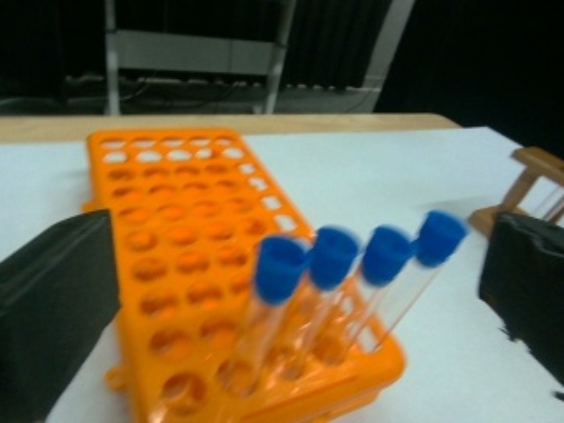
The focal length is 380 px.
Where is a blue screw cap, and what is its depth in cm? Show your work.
Location: (333, 251)
Endpoints: (320, 289), (342, 229)
Size in pixels = sqrt((342 - 320)**2 + (289 - 229)**2) = 64 px
Physical size ~ 2.2 cm
Distance = focal length * physical size / size in pixels = 380 * 2.2 / 64 = 13.1 cm
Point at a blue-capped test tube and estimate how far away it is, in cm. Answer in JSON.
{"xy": [282, 259], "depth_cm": 12.1}
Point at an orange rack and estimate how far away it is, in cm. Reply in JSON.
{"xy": [189, 191], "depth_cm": 26.2}
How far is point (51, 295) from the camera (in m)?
0.07
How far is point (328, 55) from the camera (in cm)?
245.4
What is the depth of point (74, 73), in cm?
197.5
